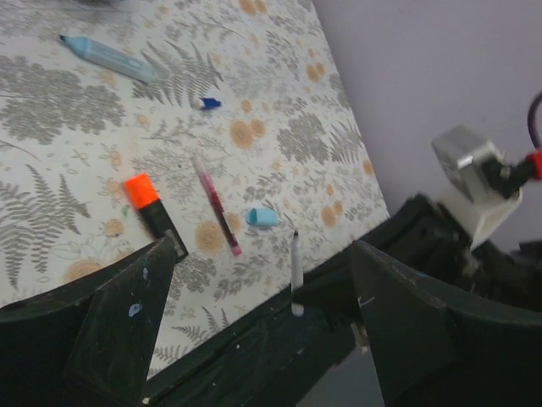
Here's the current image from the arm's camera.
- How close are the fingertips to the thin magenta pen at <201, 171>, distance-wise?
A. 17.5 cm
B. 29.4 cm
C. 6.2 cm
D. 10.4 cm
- B. 29.4 cm
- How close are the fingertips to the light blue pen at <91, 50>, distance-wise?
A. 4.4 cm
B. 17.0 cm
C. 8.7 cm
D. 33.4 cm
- D. 33.4 cm
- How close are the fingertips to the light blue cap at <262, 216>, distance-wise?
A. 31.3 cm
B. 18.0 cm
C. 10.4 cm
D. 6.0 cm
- A. 31.3 cm
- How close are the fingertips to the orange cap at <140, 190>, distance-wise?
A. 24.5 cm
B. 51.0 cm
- A. 24.5 cm
